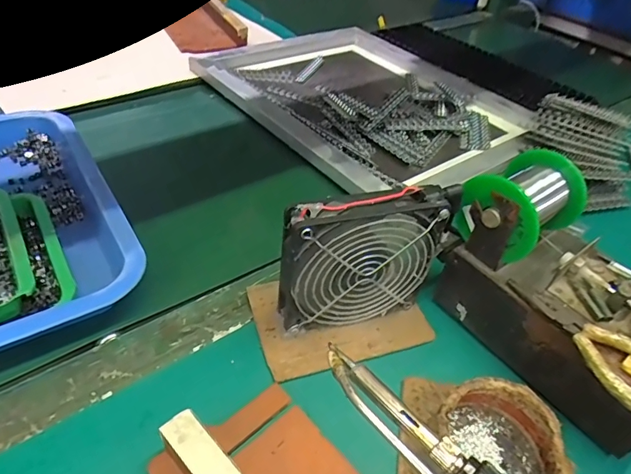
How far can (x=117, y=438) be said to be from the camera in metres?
0.307

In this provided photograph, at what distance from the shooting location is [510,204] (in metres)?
0.322

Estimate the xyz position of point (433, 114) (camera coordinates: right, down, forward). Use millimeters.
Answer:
(175, -180, 664)

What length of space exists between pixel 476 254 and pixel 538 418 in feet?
0.411

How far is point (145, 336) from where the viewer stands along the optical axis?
14.22 inches

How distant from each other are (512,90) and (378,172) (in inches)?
13.70

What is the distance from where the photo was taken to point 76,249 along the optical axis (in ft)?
1.412

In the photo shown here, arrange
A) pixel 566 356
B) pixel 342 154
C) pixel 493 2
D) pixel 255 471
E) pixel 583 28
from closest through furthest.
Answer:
1. pixel 255 471
2. pixel 566 356
3. pixel 342 154
4. pixel 493 2
5. pixel 583 28

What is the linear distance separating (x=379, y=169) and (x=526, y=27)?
3.366 ft

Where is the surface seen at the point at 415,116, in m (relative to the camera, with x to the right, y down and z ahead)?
(0.145, -0.175, 0.654)

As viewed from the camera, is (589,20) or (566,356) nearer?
(566,356)

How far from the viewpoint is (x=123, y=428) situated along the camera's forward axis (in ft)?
1.023

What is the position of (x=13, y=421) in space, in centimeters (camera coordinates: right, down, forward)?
(-20.5, 12.5, 30.5)

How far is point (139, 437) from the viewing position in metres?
0.309

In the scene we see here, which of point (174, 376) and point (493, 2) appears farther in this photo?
point (493, 2)

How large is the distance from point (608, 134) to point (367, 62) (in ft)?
1.389

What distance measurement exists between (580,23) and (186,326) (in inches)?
53.50

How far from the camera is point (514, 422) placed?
0.331m

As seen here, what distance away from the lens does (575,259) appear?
0.346 metres

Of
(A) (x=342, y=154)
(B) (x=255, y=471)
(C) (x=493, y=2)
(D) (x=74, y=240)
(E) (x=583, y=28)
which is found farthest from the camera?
(E) (x=583, y=28)

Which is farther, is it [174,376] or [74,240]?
[74,240]

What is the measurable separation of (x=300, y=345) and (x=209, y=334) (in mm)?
76

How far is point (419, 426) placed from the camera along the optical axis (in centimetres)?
17.3
